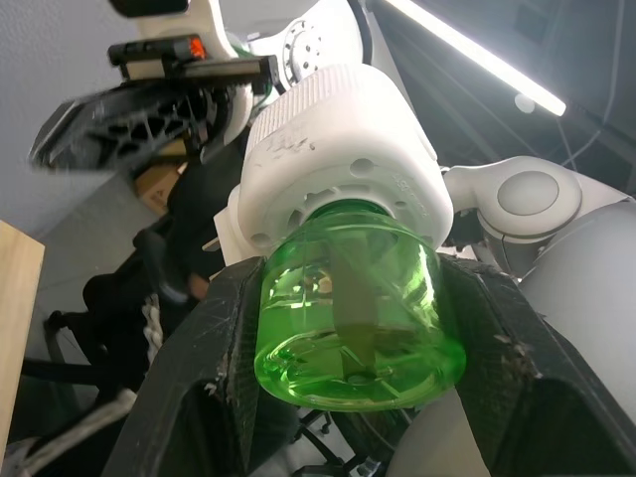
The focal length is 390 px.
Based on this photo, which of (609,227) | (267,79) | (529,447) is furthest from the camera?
(609,227)

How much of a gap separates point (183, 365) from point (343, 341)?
0.029 meters

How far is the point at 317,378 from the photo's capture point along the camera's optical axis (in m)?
0.081

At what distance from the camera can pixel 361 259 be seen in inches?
3.15

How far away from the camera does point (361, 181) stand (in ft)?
0.324

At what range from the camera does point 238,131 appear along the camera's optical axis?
0.198 metres

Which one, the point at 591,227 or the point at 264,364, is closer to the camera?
the point at 264,364

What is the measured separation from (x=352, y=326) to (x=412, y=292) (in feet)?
0.047

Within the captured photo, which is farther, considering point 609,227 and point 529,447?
point 609,227

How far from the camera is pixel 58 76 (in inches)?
23.44

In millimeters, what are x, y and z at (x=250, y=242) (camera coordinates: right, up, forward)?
(-18, -2, 112)

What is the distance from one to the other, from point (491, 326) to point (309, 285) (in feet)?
0.113

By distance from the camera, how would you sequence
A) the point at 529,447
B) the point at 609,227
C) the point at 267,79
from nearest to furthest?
the point at 529,447 < the point at 267,79 < the point at 609,227

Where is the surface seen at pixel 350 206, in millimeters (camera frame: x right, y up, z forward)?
(9, 7, 100)

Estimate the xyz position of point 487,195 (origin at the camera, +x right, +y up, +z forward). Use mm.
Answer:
(128, 30, 293)

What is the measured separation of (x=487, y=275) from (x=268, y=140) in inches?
2.65

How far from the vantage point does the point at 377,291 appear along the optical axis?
7.5cm

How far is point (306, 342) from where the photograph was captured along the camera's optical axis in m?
0.074

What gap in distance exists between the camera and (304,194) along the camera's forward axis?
3.97 inches

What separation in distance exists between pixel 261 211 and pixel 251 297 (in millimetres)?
31

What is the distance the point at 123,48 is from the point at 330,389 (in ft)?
0.556

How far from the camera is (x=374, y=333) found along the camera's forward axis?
0.235 ft

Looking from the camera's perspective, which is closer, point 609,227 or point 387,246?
point 387,246
